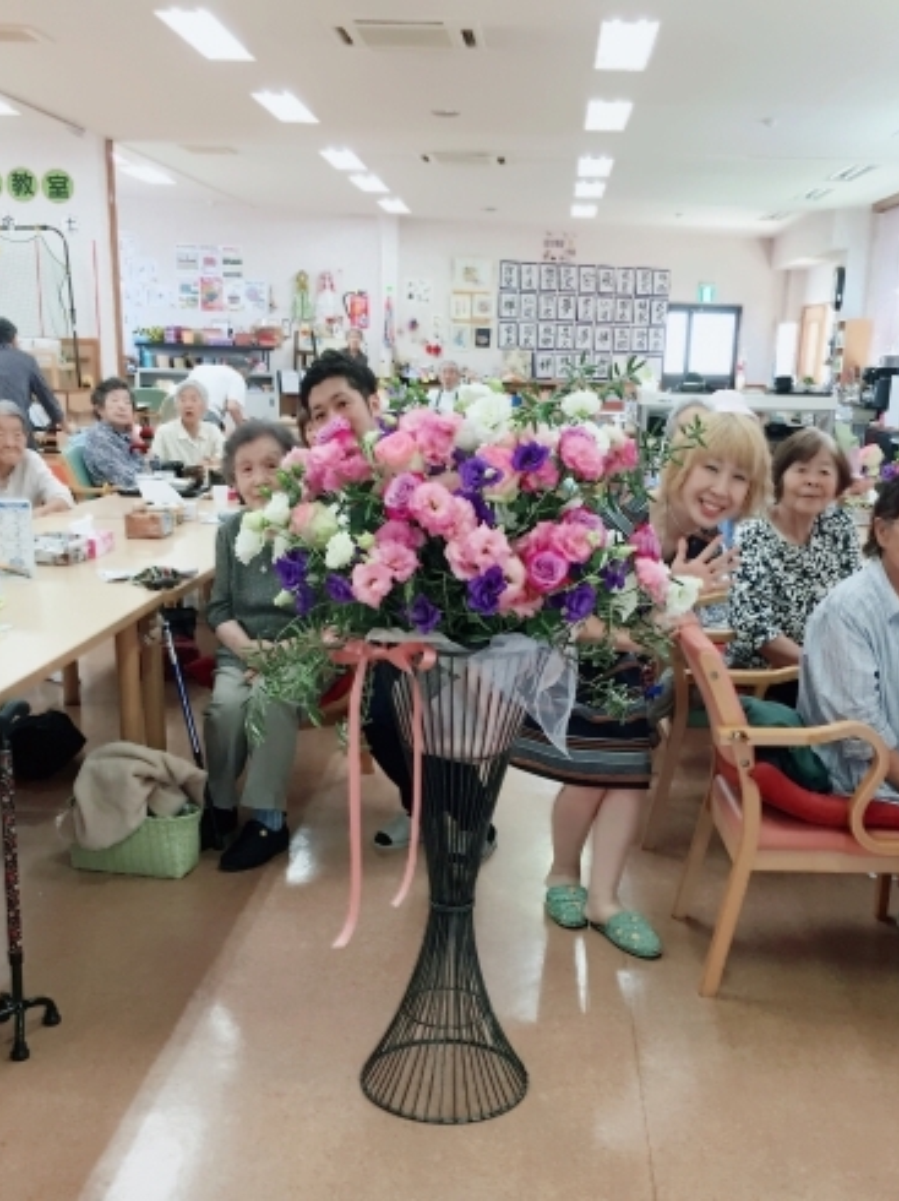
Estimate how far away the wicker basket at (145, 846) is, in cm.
269.5
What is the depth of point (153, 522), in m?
3.492
